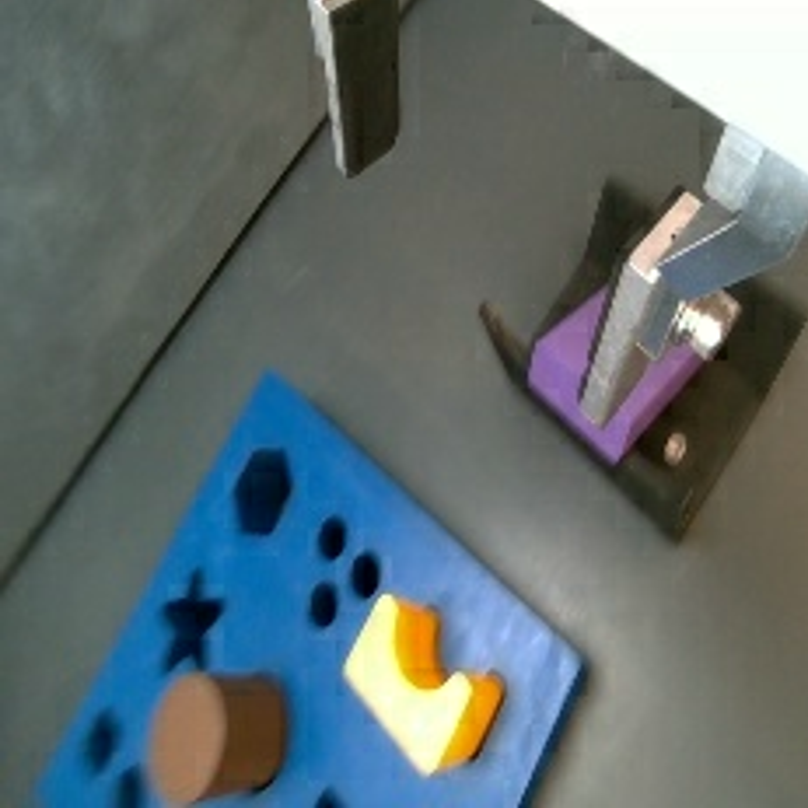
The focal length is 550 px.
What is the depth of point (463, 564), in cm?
27.4
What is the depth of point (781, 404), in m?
0.292
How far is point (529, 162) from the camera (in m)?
0.393
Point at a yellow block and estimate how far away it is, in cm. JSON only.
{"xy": [438, 722], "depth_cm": 20.8}
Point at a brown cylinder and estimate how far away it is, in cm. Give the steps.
Position in the image: (211, 736)
Endpoints: (152, 738), (285, 738)
Span in the image = 285 - 152 = 133 px
Real span ~ 6.0 cm
Distance = focal length * real span / span in the image = 550 * 6.0 / 133 = 24.8 cm
